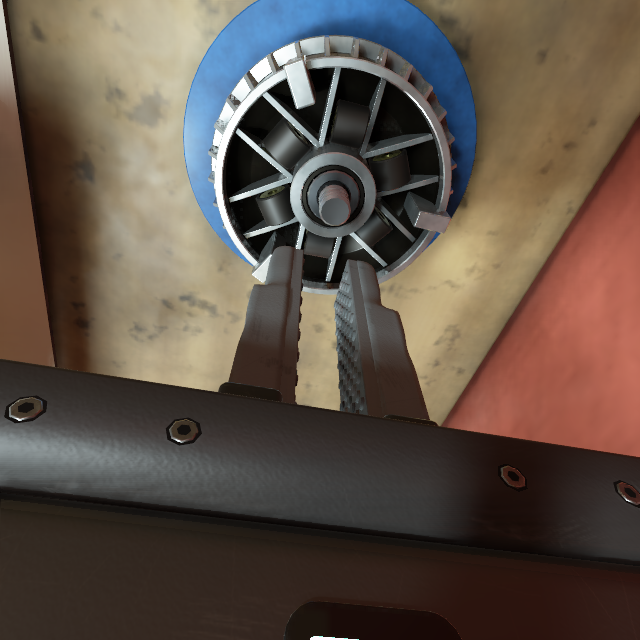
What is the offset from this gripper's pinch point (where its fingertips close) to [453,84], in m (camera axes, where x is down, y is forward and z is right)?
(-0.085, 0.025, 0.057)

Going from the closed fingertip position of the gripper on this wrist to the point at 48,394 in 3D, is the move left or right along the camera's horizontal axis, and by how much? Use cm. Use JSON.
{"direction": "left", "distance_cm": 3.8}

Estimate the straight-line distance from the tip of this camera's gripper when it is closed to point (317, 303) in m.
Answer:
0.105

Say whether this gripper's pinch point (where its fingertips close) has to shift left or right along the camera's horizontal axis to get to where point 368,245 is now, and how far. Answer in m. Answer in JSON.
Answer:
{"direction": "right", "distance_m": 0.021}

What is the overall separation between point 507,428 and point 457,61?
7.80 inches

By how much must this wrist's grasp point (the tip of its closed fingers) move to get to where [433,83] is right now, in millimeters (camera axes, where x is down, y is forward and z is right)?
(-85, 25, 48)

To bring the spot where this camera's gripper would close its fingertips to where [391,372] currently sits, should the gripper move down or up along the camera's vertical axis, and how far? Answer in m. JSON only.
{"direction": "down", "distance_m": 0.028}

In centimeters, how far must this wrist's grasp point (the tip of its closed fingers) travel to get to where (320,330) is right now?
11.9

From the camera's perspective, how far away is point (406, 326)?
26.8 centimetres

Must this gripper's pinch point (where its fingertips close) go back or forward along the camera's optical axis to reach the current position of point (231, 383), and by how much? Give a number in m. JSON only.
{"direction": "back", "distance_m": 0.072}

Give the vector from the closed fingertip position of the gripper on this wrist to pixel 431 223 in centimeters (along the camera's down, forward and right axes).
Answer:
(-2.2, 1.0, 4.4)

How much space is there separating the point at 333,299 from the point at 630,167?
0.538 ft

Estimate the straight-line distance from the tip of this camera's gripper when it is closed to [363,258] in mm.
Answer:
46

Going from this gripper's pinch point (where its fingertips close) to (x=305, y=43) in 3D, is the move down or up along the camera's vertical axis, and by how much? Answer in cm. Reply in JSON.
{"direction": "up", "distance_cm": 8.4}

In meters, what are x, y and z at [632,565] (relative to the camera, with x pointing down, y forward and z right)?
(0.035, 0.059, 0.045)

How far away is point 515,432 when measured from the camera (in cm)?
24.3

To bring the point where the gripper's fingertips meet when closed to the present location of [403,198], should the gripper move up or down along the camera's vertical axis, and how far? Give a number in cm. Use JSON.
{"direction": "up", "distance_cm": 3.7}

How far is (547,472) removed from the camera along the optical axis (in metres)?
0.067

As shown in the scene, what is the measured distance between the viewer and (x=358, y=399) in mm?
96

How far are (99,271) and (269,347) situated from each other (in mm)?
191
